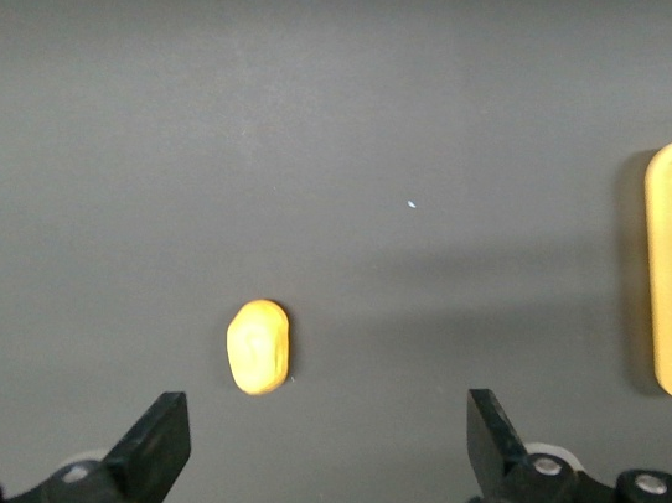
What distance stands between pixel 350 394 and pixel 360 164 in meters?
0.248

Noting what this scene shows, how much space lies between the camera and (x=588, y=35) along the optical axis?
439mm

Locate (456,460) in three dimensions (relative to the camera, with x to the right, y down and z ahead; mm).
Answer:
(135, 233, 532)

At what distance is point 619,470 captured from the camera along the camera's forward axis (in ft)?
1.713

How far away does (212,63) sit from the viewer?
46.7 centimetres

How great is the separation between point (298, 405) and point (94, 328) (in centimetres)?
23.4

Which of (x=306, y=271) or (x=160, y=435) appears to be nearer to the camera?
(x=160, y=435)

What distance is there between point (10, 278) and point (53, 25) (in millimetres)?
263

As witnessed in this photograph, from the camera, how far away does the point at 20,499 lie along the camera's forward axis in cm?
11.0

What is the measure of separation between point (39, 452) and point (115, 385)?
0.413 ft

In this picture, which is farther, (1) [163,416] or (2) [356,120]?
(2) [356,120]

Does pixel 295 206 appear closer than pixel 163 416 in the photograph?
No

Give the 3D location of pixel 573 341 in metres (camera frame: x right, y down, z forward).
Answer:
(0.252, 0.095, 0.498)

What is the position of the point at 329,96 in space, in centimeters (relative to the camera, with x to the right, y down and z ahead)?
(-0.6, -15.2, 46.6)

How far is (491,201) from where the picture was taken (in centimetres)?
47.5

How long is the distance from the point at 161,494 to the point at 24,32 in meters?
0.507

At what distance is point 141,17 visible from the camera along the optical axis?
46.3 centimetres

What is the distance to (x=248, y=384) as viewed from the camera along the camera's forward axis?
1.550 ft

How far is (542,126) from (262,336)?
1.114 feet

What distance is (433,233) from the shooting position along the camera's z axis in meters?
0.485

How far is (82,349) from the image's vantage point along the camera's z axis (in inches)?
21.04

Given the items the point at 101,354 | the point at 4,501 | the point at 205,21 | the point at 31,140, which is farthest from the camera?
the point at 101,354

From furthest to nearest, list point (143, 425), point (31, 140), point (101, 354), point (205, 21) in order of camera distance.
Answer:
1. point (101, 354)
2. point (31, 140)
3. point (205, 21)
4. point (143, 425)
